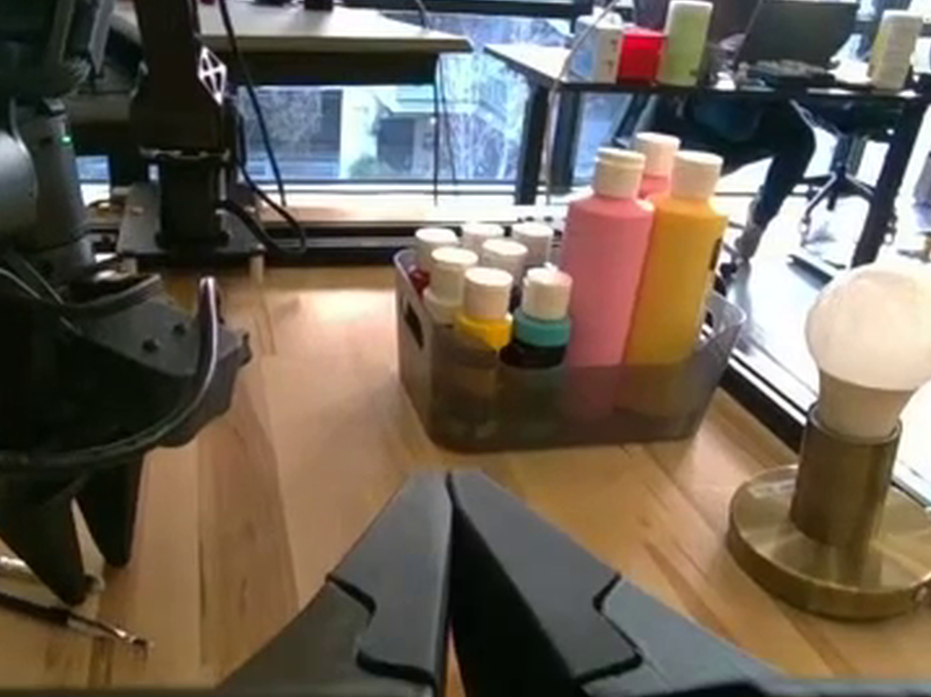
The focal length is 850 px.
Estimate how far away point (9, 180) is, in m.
0.267
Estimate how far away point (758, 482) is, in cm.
45.0
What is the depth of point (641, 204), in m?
0.484
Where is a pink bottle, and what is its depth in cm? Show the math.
Position in the image: (607, 224)
Edge pixels: (585, 365), (620, 152)
Size in pixels = √((620 - 585)² + (365 - 152)²) = 216 px
Physical size ≈ 12.5 cm
Depth = focal length · physical size / size in pixels = 850 · 12.5 / 216 = 49.2 cm
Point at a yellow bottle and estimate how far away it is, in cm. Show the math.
Position in the image: (687, 230)
Edge pixels: (663, 363), (698, 153)
Size in pixels = √((698 - 663)² + (363 - 153)²) = 213 px
Physical size ≈ 12.6 cm
Depth = focal length · physical size / size in pixels = 850 · 12.6 / 213 = 50.3 cm
